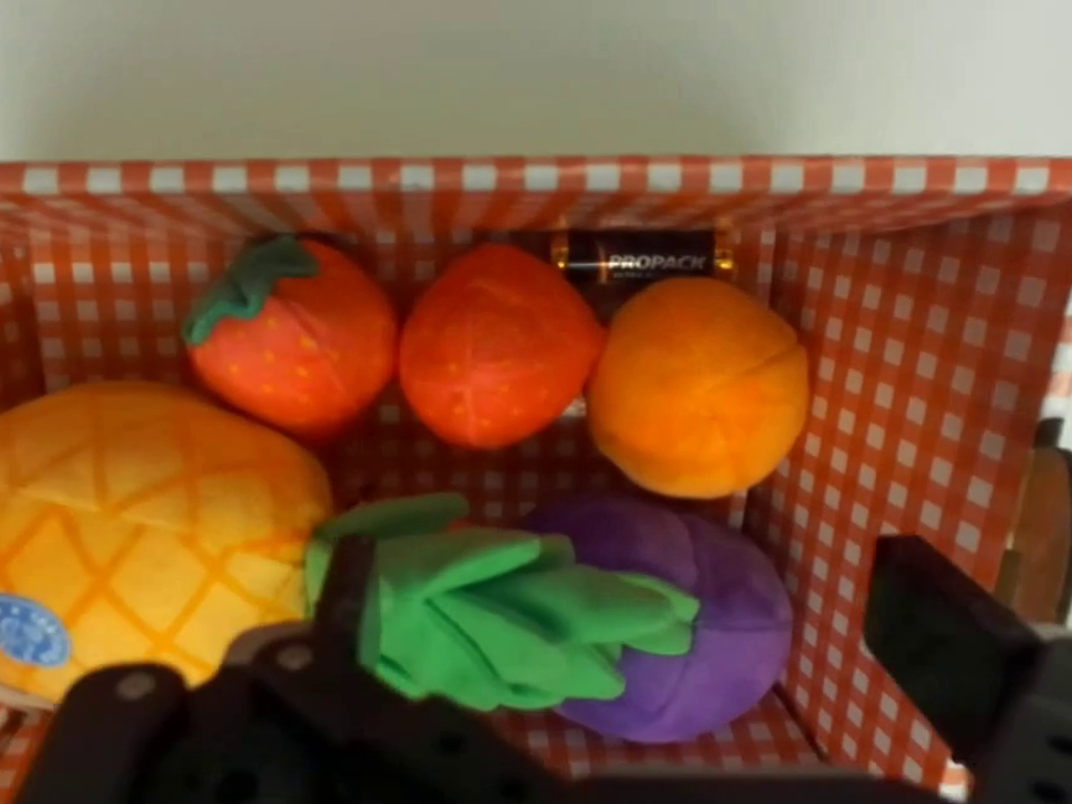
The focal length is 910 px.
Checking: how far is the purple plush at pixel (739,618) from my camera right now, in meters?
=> Around 0.231 meters
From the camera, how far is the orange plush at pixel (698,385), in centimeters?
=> Around 22.2 centimeters
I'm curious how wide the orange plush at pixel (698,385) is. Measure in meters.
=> Around 0.054 meters
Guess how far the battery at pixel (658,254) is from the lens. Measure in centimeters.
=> Around 24.0 centimeters
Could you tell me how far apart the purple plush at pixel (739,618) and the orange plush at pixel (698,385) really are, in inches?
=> Around 2.4 inches
